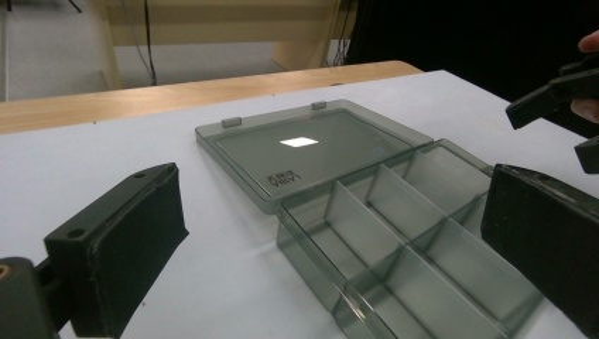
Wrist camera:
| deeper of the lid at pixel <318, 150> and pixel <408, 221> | The lid at pixel <318, 150>. |
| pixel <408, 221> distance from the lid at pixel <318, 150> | 4.7 inches. |
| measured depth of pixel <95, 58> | 73.6 inches. |
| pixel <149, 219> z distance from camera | 2.9 inches. |
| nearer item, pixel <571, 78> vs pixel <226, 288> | Pixel <226, 288>. |
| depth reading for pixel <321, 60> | 69.7 inches. |
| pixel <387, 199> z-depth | 9.5 inches. |
